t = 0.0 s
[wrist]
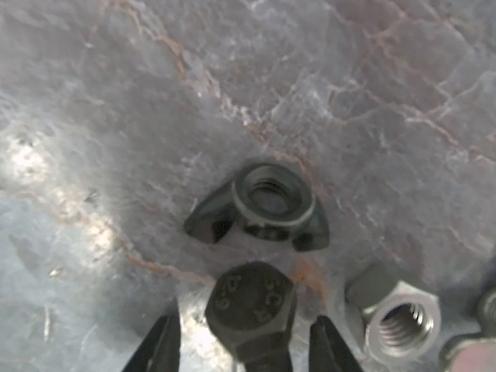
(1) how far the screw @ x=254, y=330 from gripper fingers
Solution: 0.019 m
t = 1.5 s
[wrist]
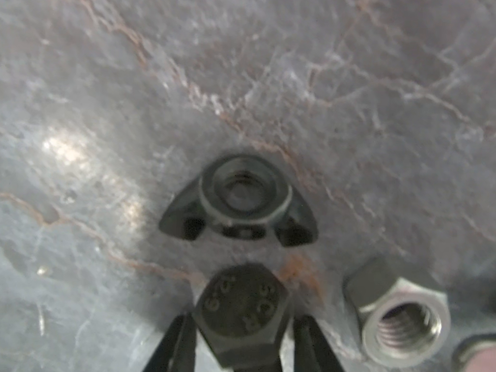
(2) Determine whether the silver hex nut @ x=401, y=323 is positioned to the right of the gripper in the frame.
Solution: yes
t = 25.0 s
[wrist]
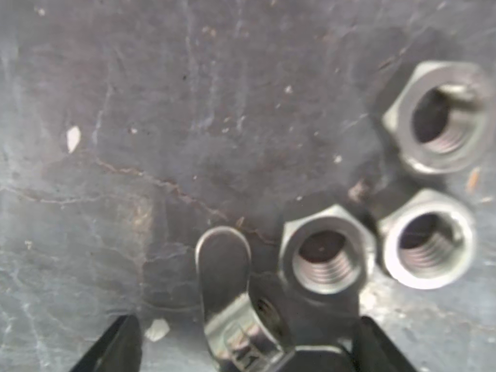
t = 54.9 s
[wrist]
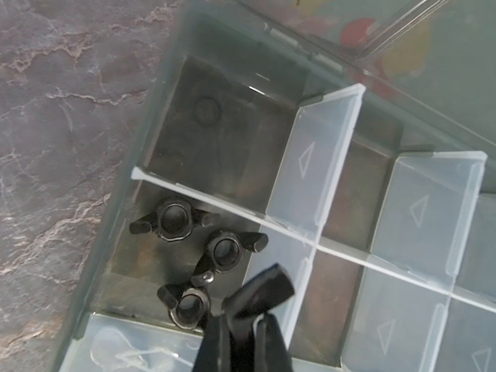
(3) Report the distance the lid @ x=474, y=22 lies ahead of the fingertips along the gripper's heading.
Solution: 0.174 m
